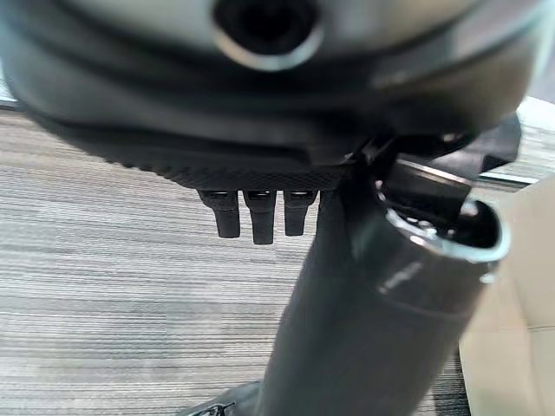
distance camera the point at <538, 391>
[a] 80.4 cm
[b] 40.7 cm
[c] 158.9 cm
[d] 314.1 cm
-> [b]
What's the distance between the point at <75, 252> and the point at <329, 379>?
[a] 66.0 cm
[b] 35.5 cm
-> [a]
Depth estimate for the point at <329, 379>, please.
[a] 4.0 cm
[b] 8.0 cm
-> [b]
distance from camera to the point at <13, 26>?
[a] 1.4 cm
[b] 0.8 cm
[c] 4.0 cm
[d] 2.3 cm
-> [c]
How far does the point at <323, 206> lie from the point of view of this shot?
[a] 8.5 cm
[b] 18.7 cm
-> [a]
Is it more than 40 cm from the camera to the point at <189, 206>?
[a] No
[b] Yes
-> [b]
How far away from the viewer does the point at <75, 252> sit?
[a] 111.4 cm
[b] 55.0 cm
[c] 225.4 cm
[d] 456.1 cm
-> [b]
